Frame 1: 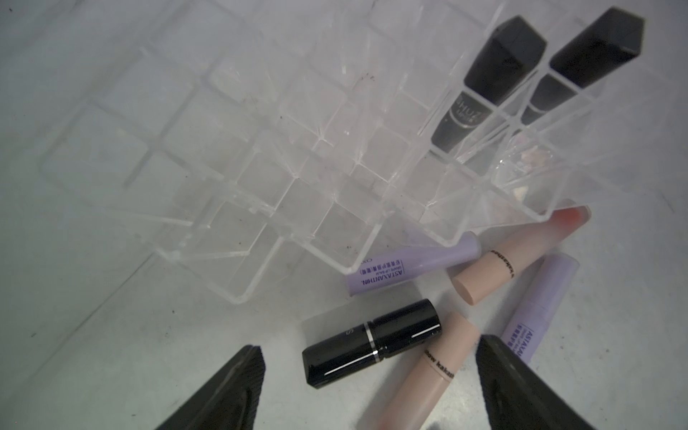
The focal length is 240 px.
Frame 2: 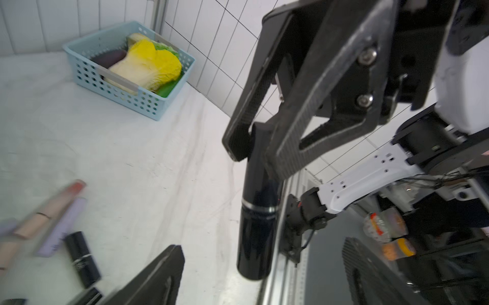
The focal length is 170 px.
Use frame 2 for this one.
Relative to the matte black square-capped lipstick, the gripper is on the right.
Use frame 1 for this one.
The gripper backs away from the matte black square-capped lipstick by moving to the left.
